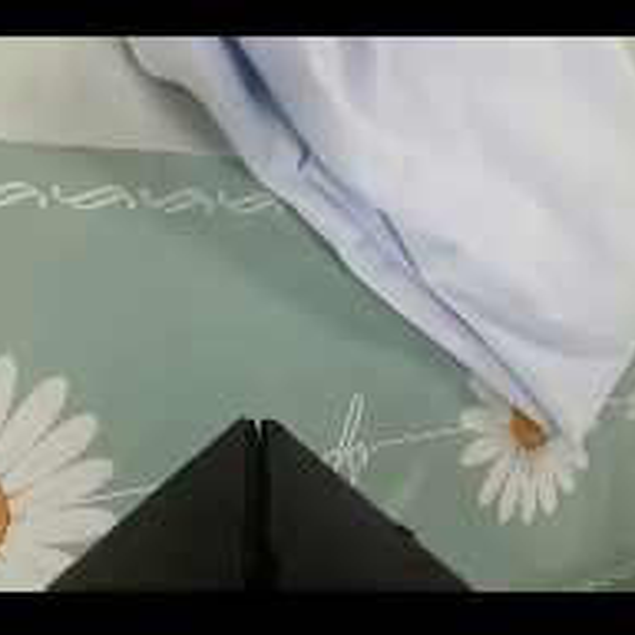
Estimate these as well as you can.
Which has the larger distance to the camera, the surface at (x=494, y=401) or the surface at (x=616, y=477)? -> The surface at (x=616, y=477).
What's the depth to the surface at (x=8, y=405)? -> 278 millimeters.
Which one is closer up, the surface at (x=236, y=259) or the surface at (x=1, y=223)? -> The surface at (x=1, y=223).
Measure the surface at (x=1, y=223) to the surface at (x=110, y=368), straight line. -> 67 millimeters.
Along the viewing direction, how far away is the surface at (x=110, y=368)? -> 301 millimeters.
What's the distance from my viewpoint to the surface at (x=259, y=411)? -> 342 millimeters.
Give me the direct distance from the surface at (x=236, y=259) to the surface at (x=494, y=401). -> 177 millimeters.
